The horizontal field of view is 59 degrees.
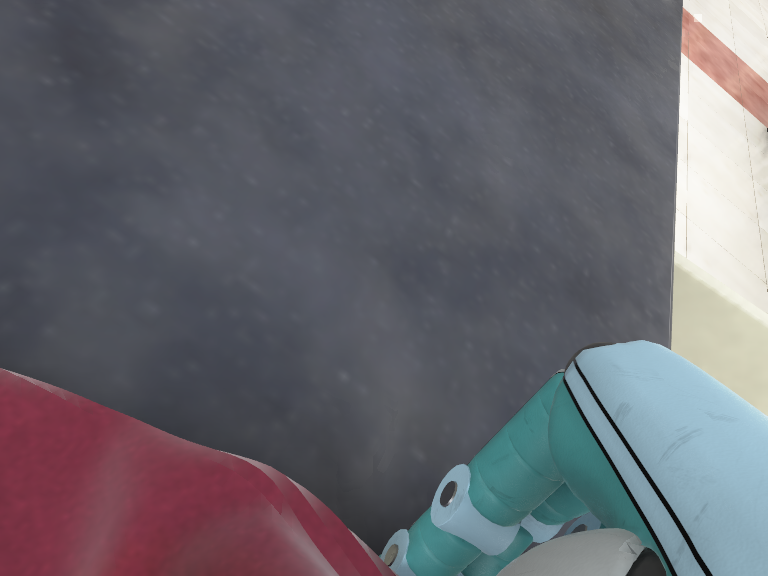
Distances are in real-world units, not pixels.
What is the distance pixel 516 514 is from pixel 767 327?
44.4 cm

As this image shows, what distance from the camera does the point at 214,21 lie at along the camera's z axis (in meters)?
0.293

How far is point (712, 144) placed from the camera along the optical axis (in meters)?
3.392

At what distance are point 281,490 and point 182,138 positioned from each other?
0.142 m

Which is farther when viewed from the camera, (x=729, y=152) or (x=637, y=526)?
(x=729, y=152)

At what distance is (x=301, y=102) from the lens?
294 millimetres

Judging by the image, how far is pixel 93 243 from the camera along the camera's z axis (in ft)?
0.664

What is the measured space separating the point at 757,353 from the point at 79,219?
1.669 feet

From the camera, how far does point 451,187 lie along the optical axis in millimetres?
320

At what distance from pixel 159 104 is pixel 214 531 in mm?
160

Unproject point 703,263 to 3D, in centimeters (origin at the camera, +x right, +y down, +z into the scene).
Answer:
(121.0, -9.3, 256.4)

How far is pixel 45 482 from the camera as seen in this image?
0.157 meters

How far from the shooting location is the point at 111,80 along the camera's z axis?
24.2 cm

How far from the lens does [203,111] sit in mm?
259

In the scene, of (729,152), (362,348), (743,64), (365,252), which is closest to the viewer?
(362,348)

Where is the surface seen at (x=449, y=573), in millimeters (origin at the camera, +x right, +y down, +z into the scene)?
(16, 68, 161)

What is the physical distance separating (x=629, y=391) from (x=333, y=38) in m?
0.272

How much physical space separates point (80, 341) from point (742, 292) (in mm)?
2832

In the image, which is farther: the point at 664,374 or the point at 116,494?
the point at 116,494

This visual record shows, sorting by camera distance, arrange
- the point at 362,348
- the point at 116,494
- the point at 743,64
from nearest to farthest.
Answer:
the point at 116,494, the point at 362,348, the point at 743,64

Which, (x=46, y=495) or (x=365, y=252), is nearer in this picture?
(x=46, y=495)

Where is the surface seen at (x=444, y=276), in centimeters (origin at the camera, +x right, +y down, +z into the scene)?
(2.5, -0.5, 28.1)

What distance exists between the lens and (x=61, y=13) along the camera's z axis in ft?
0.811
